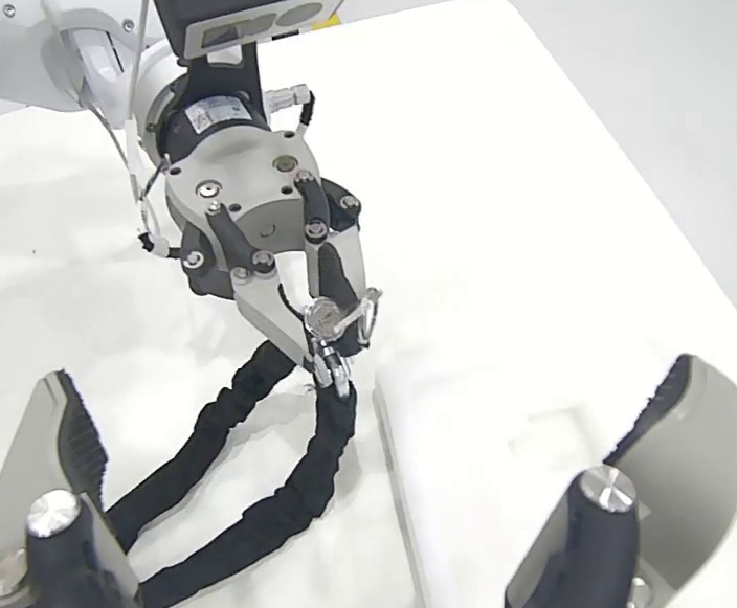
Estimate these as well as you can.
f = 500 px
> Report the depth value at the spot at 307,339.
[A] 0.410m [B] 0.811m [C] 0.105m [D] 0.208m
D
> Which one is deeper in the image, the spot at 531,138 or the spot at 662,31?
[A] the spot at 662,31 [B] the spot at 531,138
A
> depth of the spot at 586,127
[A] 0.775m [B] 0.497m
B
> Say whether the spot at 347,287 is located less than 0.5m from the camera that shot this.
[A] No [B] Yes
B
> The spot at 432,162 is how far from the camera?
[A] 0.472m [B] 0.886m
A
> Kindly provide the distance between the spot at 586,127 and the spot at 317,214.
[A] 0.377m [B] 0.688m [C] 2.295m [D] 1.257m
A
> Estimate the distance between the camera and the spot at 317,214.
[A] 0.228m [B] 0.407m
A
